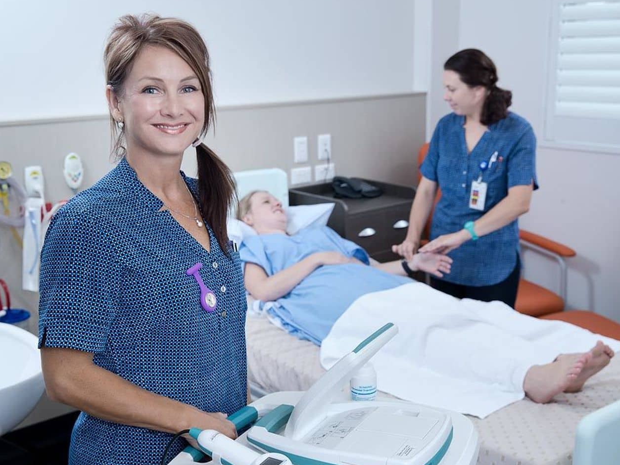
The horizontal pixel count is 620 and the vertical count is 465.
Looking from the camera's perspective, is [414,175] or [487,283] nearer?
[487,283]

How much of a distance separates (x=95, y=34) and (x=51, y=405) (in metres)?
1.50

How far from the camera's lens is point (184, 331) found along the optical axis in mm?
1234

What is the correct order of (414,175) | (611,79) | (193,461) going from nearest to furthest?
(193,461), (611,79), (414,175)

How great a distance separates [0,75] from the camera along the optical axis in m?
2.70

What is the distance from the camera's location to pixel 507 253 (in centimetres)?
281

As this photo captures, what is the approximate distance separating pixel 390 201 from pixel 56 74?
1.59 m

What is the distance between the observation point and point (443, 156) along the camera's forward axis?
115 inches

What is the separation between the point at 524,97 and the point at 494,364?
6.73ft

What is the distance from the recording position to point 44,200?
277 centimetres

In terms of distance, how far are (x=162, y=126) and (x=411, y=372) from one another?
1269 mm

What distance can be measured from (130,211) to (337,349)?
1212mm

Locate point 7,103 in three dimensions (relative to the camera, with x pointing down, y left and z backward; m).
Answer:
(-0.48, 1.12, -2.72)

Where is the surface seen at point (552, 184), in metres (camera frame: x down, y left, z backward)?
(-0.24, -1.23, -3.67)

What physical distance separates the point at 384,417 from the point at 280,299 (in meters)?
1.51

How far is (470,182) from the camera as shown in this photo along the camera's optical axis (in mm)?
2813

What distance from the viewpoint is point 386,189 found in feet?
12.1

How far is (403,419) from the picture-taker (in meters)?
1.16

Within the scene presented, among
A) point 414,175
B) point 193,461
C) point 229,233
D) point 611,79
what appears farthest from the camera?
point 414,175

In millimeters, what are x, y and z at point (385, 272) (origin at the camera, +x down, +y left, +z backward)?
(151, -285, -2751)

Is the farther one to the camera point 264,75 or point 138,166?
point 264,75

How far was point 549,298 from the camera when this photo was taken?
3.37 metres

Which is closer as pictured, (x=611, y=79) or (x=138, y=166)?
(x=138, y=166)
